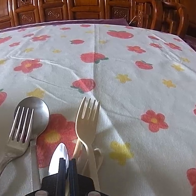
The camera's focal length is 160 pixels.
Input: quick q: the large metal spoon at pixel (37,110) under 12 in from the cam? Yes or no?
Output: Yes.
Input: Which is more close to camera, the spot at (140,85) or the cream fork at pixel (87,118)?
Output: The nearer one is the cream fork at pixel (87,118).
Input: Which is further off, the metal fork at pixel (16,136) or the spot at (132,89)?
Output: The spot at (132,89), by depth.
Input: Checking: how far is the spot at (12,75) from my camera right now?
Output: I'd say 254 mm.
